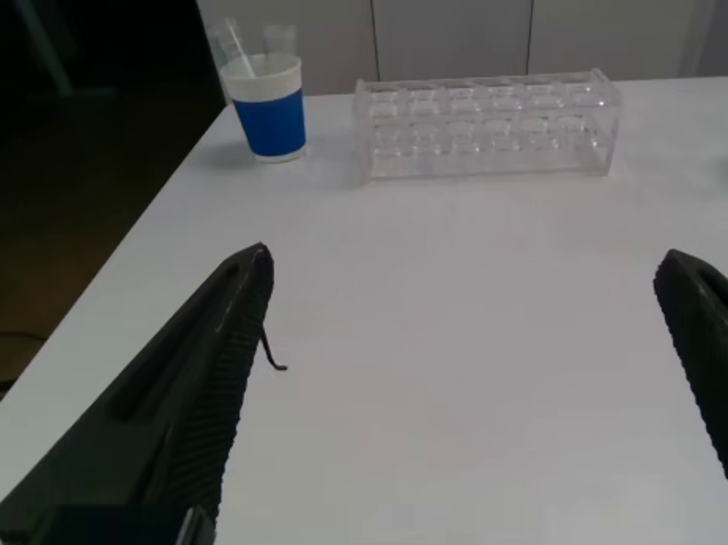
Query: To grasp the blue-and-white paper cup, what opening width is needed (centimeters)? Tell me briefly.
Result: The blue-and-white paper cup: about 6.4 centimeters.
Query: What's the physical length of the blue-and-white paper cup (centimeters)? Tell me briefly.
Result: around 10.3 centimeters
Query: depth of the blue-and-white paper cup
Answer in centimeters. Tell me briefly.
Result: Estimated at 48.1 centimeters.
